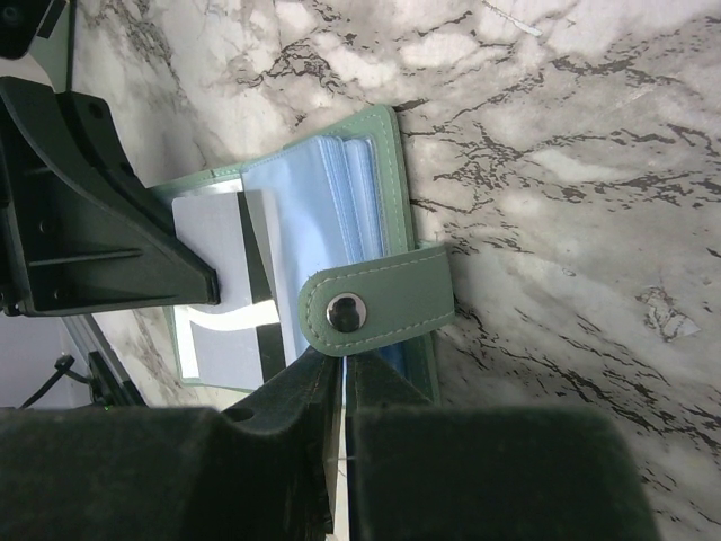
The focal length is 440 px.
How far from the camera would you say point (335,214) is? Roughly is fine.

Approx. 0.14 m.

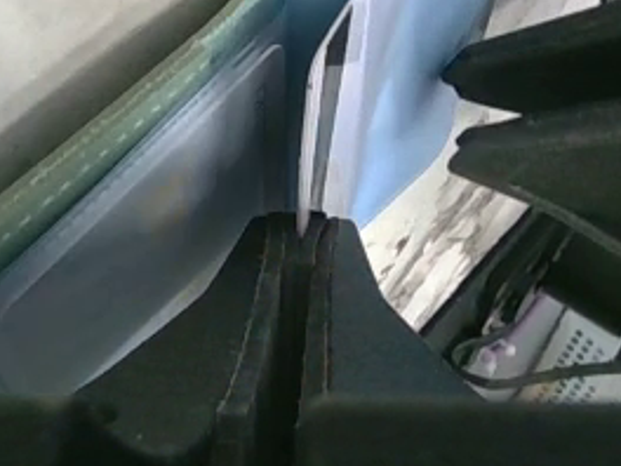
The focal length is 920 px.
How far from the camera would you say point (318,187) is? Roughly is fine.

Approx. 0.15 m.

